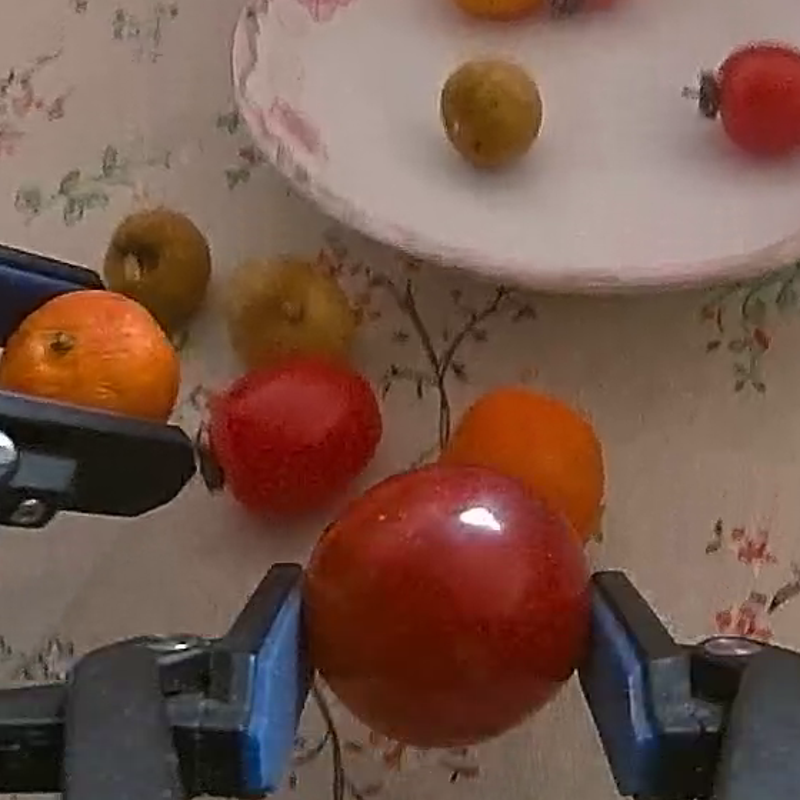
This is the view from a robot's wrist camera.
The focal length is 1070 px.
Operator: Point to a big red tomato, then give the depth in cm. It may not be in the frame, in which case answer "null".
Robot: (450, 606), 12.2 cm
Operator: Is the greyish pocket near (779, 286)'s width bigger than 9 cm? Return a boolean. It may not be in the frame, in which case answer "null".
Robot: null
